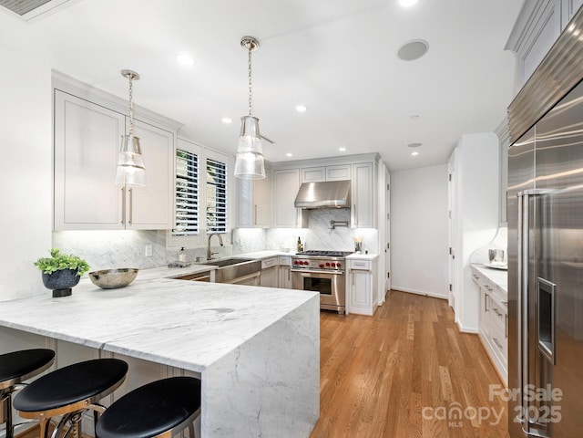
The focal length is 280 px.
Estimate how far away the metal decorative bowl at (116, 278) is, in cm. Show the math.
Edge pixels: (89, 277), (138, 273)
Actual span ≈ 36.1 cm
Span in pixels = sqrt((138 - 89)^2 + (277 - 273)^2) = 49 px
Depth = focal length * actual span / span in pixels = 280 * 36.1 / 49 = 206.3 cm
